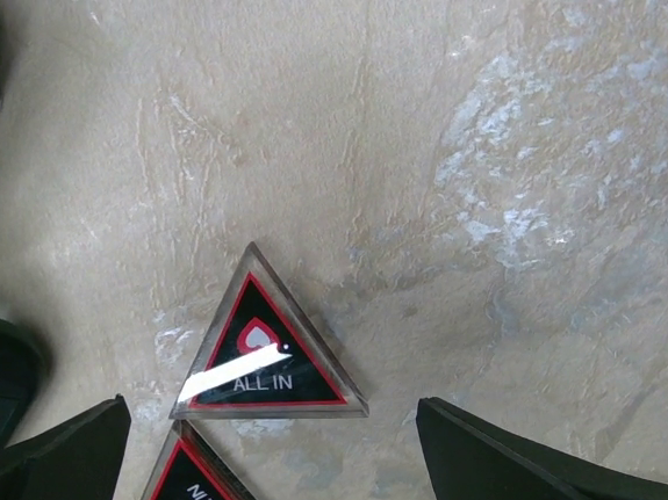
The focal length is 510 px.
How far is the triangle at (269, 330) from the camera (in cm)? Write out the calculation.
True span ≈ 5.4 cm
Edge pixels: (269, 266), (269, 417)
Span in the image = 417 − 266 = 151 px
Distance from the camera = focal length × true span / span in the image = 510 × 5.4 / 151 = 18.2 cm
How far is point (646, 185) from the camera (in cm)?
14.7
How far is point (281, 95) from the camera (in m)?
0.151
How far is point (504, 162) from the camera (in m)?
0.150
